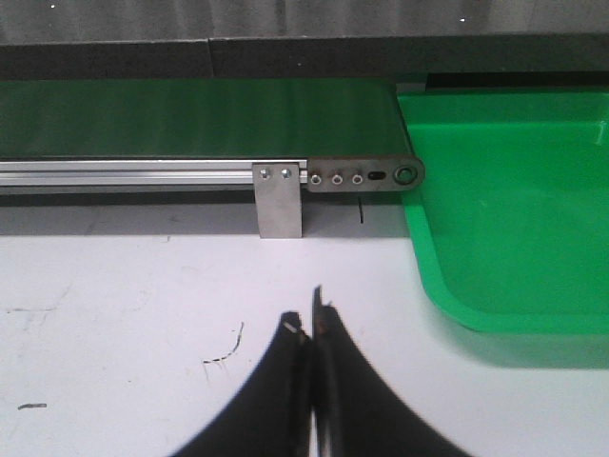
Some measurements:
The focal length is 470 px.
Query: How far does the green tray at column 515, row 191 sit from the spot at pixel column 120, row 284 (cm)? A rough figure will do. Use a full sentence.
Result: The green tray at column 515, row 191 lies at a distance from the spot at pixel column 120, row 284 of about 33 cm.
Query: In terms of distance to the camera, which is greater: the spot at pixel column 604, row 360 or the spot at pixel column 262, row 28? Use a full sentence.
Result: Of the spot at pixel column 604, row 360 and the spot at pixel column 262, row 28, the more distant from the viewpoint is the spot at pixel column 262, row 28.
Query: The spot at pixel column 354, row 384 closer than 10 cm to the lens?
Result: yes
